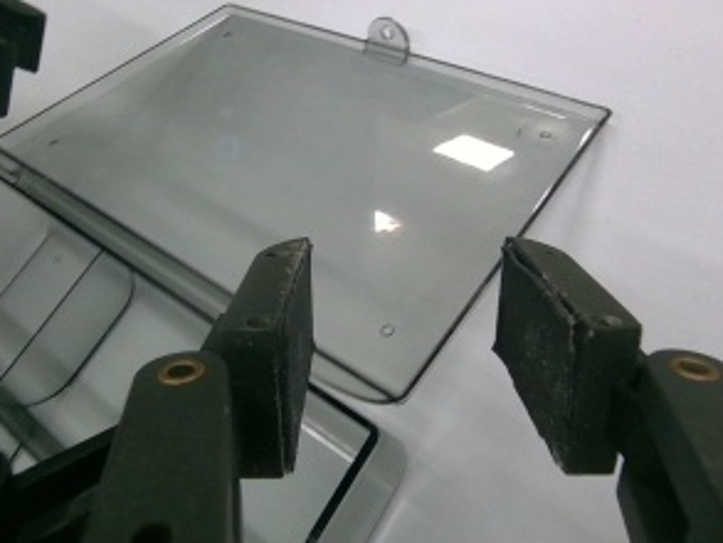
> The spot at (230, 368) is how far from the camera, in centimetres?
7.3cm
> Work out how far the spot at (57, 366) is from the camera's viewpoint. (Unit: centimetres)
19.8cm
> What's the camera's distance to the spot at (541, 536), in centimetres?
13.5cm
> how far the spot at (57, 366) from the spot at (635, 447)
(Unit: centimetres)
19.7cm
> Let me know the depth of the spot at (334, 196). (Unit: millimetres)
196mm
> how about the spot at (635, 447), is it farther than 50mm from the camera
yep
